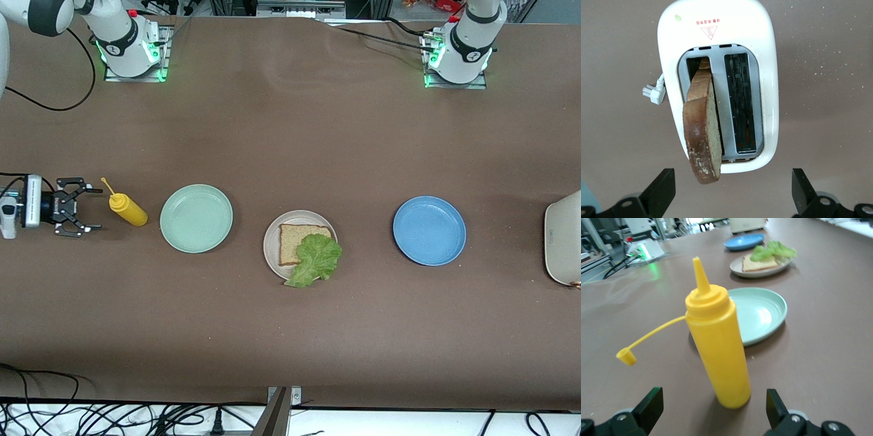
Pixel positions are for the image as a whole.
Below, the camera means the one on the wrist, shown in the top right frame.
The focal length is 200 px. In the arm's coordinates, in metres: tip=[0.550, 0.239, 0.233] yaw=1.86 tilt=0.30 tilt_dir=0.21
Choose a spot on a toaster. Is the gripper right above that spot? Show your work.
Toaster: at (717, 75)
Spot straight below the gripper: (739, 118)
Error right in the image ≈ -0.023 m
Error up in the image ≈ 0.059 m
Image right, in the arm's axes = (cos(yaw), sin(yaw)) = (cos(1.86), sin(1.86)) = (-0.285, 0.958)
Image up, in the arm's axes = (-sin(yaw), cos(yaw)) = (-0.958, -0.285)
Move = error right × image right + error up × image up = -0.023 × (-0.285, 0.958) + 0.059 × (-0.958, -0.285) = (-0.050, -0.039) m
New position = tip + move = (0.550, 0.239) + (-0.050, -0.039) = (0.500, 0.200) m
Distance to move = √((-0.050)² + (-0.039)²) = 0.063 m
Lined up (within 0.02 m)? 0.063 ≥ 0.02, so no
